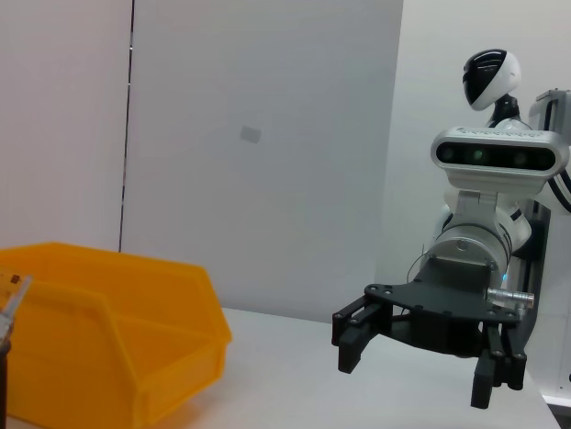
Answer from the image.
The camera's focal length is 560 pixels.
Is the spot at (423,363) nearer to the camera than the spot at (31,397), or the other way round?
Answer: The spot at (31,397).
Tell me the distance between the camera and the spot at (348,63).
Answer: 30.9 inches.
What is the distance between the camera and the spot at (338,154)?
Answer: 31.4 inches.
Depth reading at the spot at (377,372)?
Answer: 24.3 inches.
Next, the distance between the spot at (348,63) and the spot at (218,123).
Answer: 8.1 inches.
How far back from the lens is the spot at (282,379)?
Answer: 22.5 inches.
